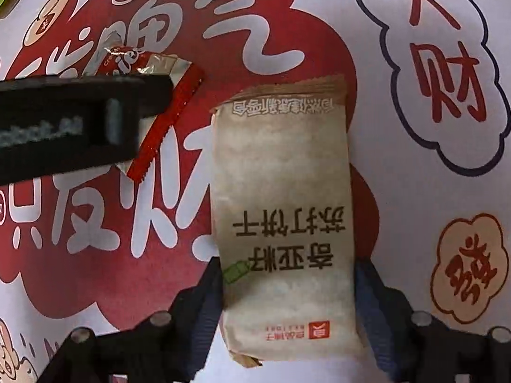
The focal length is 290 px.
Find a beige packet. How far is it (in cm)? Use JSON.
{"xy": [282, 177], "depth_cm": 11.5}
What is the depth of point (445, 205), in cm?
12.4
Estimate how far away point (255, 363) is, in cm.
12.1
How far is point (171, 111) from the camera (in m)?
0.137
